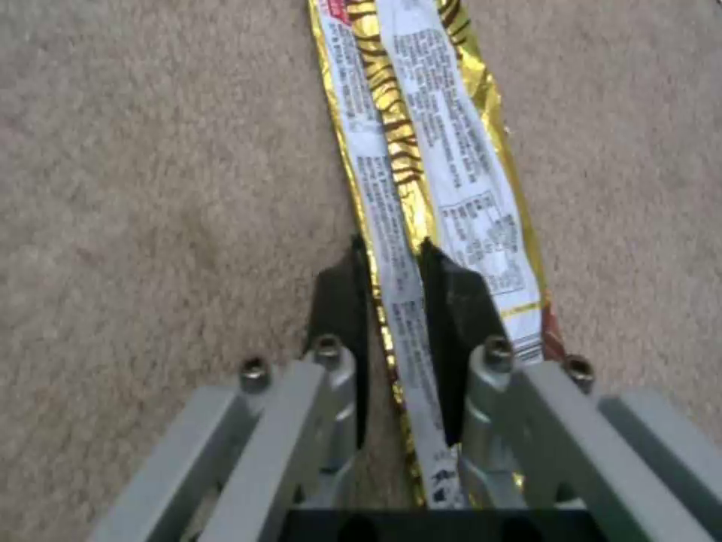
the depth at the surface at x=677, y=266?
6.4 inches

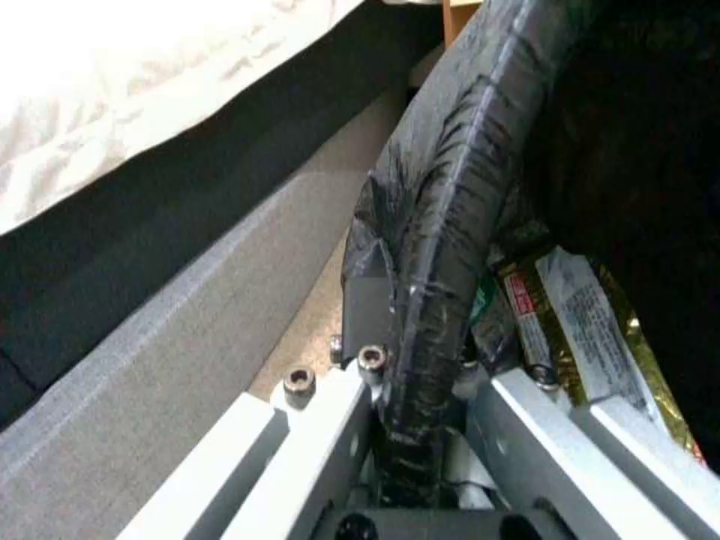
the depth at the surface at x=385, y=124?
36.2 inches

